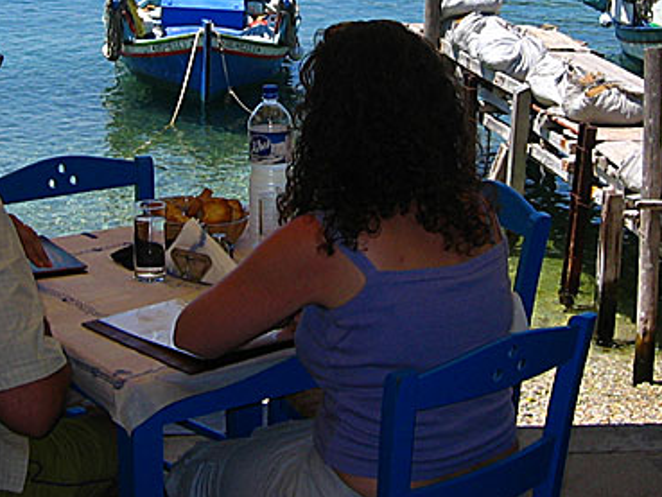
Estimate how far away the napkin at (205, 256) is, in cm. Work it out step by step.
Edges: (181, 226), (227, 274)
Actual span ≈ 13.1 cm
Apparent span = √((227 - 181)² + (274 - 226)²) = 66 px
Focal length ≈ 1290 px
Depth = focal length × actual span / apparent span = 1290 × 13.1 / 66 = 256.0 cm
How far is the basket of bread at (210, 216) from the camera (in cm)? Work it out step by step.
Edges: (164, 213), (248, 222)
Actual span ≈ 18.1 cm
Apparent span = √((248 - 164)² + (222 - 213)²) = 84 px
Depth = focal length × actual span / apparent span = 1290 × 18.1 / 84 = 278.0 cm
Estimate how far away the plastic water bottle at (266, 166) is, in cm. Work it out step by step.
Edges: (268, 85), (268, 235)
Actual span ≈ 32.1 cm
Apparent span = 235 - 85 = 150 px
Depth = focal length × actual span / apparent span = 1290 × 32.1 / 150 = 276.1 cm
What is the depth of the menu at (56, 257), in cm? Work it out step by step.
Edges: (32, 267), (87, 267)
Actual span ≈ 11.5 cm
Apparent span = 87 - 32 = 55 px
Depth = focal length × actual span / apparent span = 1290 × 11.5 / 55 = 269.7 cm
